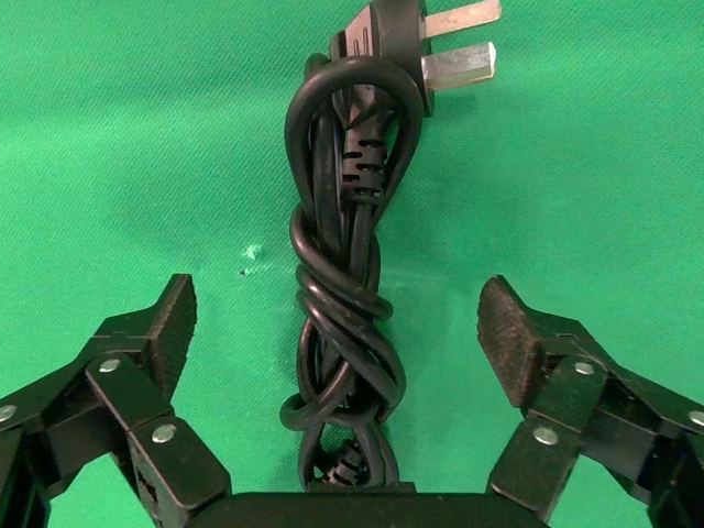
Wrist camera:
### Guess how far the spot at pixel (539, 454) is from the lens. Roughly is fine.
The camera is separated from the spot at pixel (539, 454) by 0.08m.

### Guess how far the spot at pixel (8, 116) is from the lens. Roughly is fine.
The camera is separated from the spot at pixel (8, 116) by 0.17m.

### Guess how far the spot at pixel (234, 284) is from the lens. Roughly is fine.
The camera is separated from the spot at pixel (234, 284) by 0.19m.

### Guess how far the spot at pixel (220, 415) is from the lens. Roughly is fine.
The camera is separated from the spot at pixel (220, 415) by 0.20m.

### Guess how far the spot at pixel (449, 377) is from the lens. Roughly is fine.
The camera is separated from the spot at pixel (449, 377) by 0.20m.

